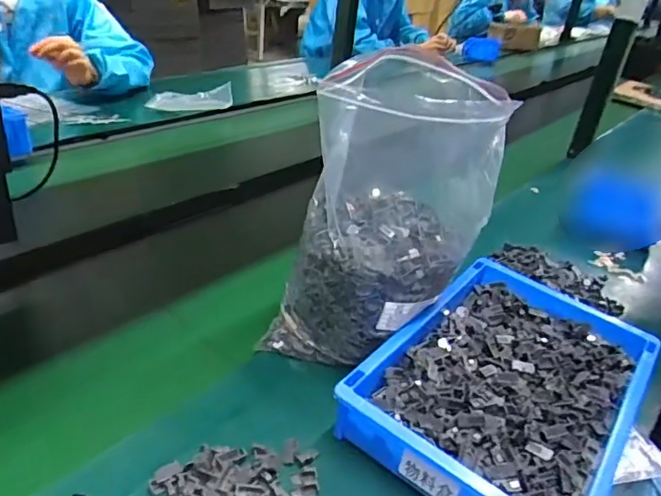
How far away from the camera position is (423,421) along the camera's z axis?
47.0cm

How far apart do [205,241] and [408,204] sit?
29.5 cm

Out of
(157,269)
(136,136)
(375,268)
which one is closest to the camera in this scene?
(375,268)

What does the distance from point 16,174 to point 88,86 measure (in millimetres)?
459

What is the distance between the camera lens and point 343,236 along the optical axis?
483mm

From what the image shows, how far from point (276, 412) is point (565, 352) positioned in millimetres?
303

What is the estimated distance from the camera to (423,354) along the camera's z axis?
0.54m

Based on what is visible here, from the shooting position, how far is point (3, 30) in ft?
4.18

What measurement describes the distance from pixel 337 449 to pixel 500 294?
0.28m

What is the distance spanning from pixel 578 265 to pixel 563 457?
418 millimetres

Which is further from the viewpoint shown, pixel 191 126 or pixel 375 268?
pixel 191 126

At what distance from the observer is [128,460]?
454mm

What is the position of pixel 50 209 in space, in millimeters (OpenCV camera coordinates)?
(-456, -62, 887)

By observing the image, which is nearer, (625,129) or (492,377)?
(492,377)

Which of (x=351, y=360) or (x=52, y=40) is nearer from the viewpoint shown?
(x=351, y=360)

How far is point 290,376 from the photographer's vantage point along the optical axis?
550mm

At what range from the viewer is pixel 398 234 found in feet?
1.76

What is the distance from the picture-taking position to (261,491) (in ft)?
1.38

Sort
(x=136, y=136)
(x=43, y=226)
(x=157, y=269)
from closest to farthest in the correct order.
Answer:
(x=157, y=269) → (x=43, y=226) → (x=136, y=136)

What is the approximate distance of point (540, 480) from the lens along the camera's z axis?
435 mm

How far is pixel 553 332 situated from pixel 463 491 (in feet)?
0.84

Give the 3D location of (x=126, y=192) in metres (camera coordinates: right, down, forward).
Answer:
(-0.366, -0.099, 0.974)

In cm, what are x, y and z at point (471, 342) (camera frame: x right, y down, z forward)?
(14.5, 9.7, 56.3)
